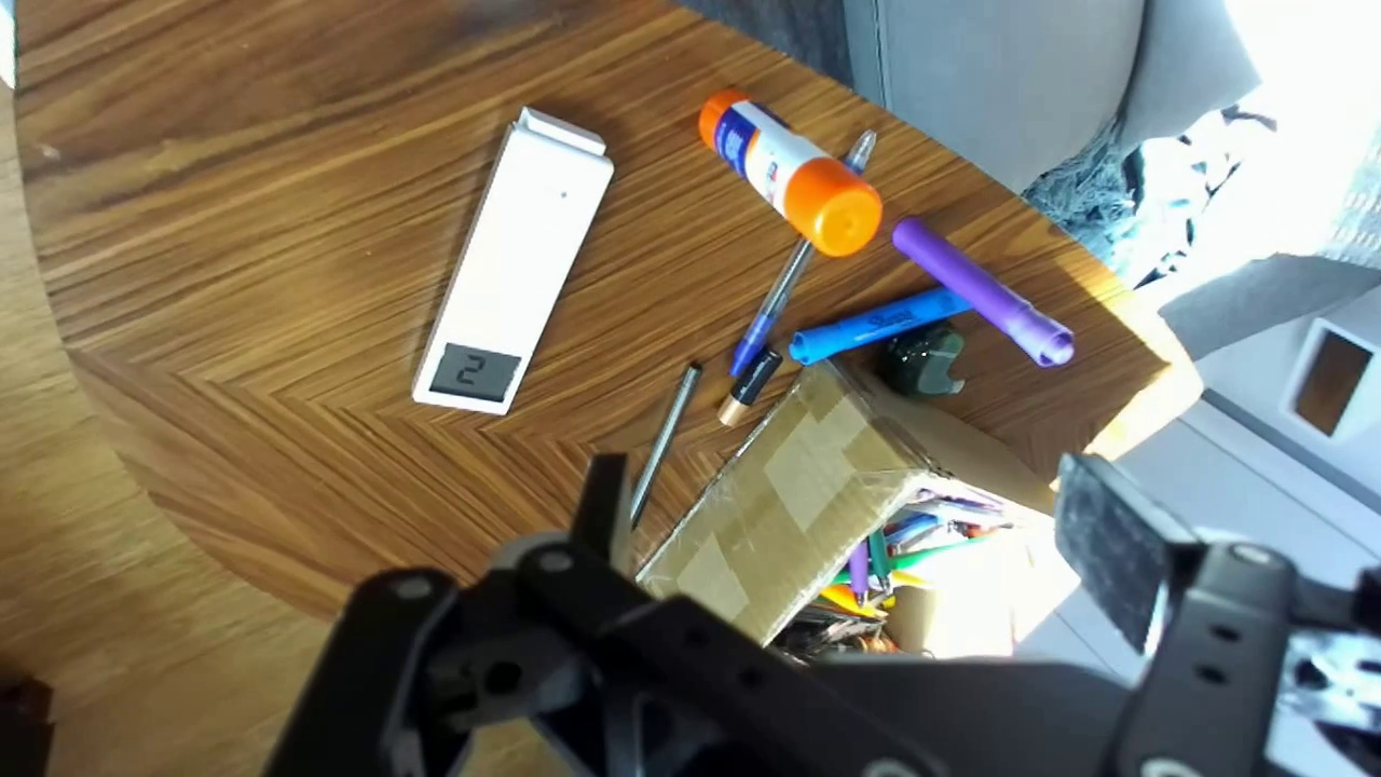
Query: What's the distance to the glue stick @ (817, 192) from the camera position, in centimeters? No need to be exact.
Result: About 27 cm.
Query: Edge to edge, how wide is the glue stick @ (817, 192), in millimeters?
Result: About 26 mm.
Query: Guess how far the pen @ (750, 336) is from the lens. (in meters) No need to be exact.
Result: About 0.42 m.
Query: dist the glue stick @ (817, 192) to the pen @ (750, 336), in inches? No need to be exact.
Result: About 6 in.
